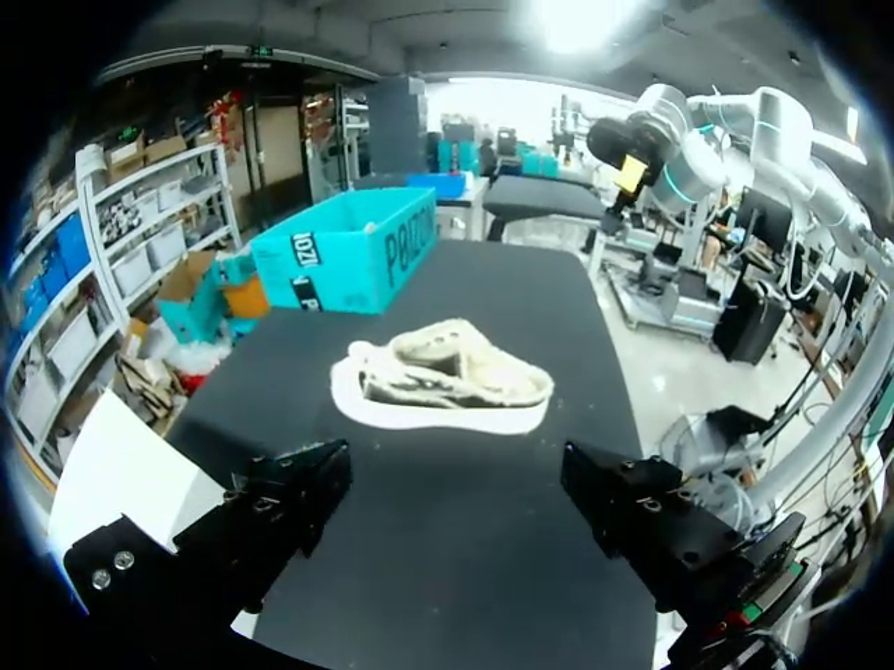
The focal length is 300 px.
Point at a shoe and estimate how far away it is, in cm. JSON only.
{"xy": [439, 376], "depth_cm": 27.1}
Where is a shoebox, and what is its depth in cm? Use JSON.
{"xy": [340, 257], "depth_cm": 45.1}
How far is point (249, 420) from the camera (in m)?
0.330
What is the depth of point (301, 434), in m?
0.323
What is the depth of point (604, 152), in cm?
30.9
